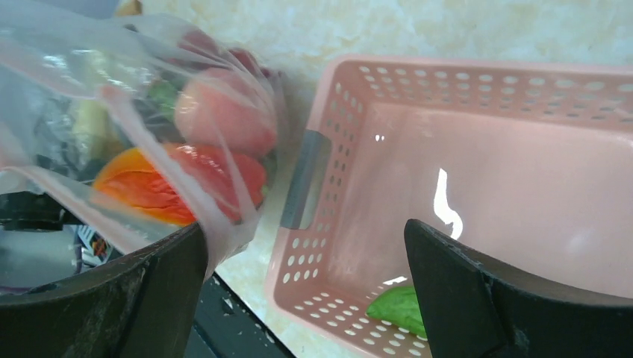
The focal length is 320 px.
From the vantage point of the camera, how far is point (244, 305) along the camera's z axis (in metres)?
0.358

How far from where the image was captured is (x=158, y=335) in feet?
0.317

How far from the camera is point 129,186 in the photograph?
19.7cm

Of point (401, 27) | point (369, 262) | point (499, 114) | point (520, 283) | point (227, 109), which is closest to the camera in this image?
point (520, 283)

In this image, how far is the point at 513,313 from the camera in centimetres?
6.9

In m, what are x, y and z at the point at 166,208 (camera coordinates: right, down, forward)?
(-0.092, 0.017, 0.197)

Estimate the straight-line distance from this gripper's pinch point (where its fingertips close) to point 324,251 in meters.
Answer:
0.165

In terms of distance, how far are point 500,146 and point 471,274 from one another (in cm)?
21.9

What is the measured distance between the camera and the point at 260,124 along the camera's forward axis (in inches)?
9.05

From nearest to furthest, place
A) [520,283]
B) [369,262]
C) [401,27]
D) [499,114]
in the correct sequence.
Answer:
[520,283], [499,114], [369,262], [401,27]

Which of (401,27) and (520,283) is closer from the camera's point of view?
(520,283)

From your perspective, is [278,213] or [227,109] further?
[278,213]

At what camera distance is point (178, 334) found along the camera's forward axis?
0.110 meters

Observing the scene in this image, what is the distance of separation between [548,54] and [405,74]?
0.415ft

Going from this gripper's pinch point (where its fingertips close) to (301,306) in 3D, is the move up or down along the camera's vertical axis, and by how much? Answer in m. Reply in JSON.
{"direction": "down", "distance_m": 0.080}

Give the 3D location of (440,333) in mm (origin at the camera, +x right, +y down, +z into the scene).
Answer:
(42, 52, 109)

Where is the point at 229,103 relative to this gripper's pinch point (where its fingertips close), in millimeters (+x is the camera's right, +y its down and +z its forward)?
(-53, -71, 61)

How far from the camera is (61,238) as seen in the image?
53.1 centimetres

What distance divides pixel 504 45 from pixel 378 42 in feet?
0.383

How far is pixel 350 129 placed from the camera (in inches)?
11.86

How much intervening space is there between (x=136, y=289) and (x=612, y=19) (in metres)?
0.357

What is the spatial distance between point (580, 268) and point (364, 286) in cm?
16.7

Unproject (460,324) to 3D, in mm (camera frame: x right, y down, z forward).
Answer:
(42, 42, 94)

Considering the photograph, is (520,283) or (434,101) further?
(434,101)

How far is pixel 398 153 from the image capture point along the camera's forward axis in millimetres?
305

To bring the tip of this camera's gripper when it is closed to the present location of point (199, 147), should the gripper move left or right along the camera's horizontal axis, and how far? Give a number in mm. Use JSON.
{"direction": "left", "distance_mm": 65}

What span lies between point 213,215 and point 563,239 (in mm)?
253
